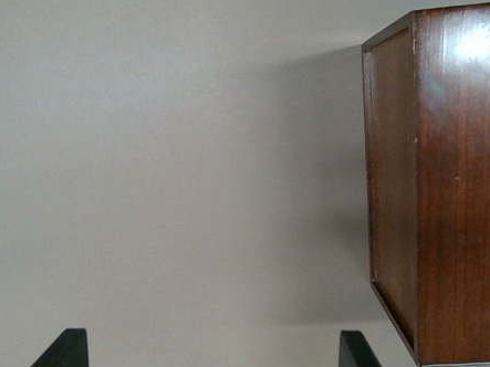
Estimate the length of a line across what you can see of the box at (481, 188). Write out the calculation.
Actual size ≈ 34.0 cm
Edge pixels: (475, 4), (488, 362)
Apparent size = √((488 − 475)² + (362 − 4)²) = 358 px
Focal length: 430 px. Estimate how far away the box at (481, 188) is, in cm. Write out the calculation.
Depth = focal length × actual size ÷ apparent size = 430 × 34.0 ÷ 358 = 40.8 cm
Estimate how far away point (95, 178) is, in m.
0.632
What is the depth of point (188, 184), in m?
0.626
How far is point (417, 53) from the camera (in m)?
0.374
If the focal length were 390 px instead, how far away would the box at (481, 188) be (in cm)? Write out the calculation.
Depth = focal length × actual size ÷ apparent size = 390 × 34.0 ÷ 358 = 37.0 cm
